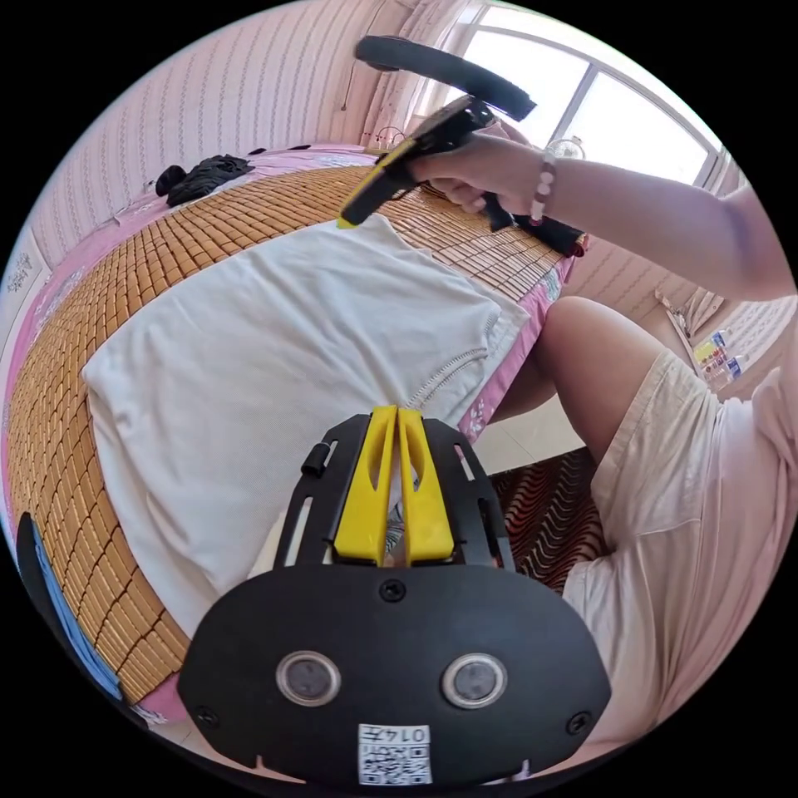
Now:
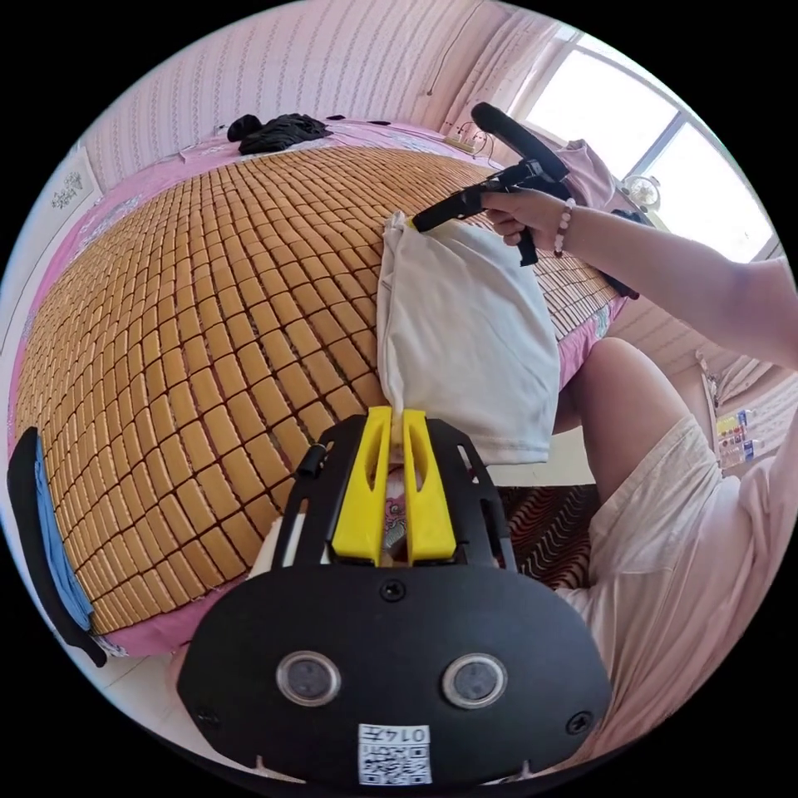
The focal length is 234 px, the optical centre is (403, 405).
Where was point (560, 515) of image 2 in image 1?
[559, 487]
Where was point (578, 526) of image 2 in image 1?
[580, 494]
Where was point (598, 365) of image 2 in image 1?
[558, 327]
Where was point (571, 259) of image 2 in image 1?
[508, 233]
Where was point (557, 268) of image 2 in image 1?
[493, 244]
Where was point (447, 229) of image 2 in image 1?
[366, 229]
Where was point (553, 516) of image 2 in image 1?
[552, 490]
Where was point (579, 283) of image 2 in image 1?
[520, 253]
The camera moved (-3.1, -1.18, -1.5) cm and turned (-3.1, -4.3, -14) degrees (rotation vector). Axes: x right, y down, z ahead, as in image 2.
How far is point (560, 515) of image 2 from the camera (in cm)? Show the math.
In image 1: (559, 487)
Lens distortion: too large to triangulate
Depth by eye ~ 32.8 cm
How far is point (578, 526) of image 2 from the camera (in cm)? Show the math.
In image 1: (580, 494)
Lens distortion: too large to triangulate
Depth by eye ~ 27.5 cm
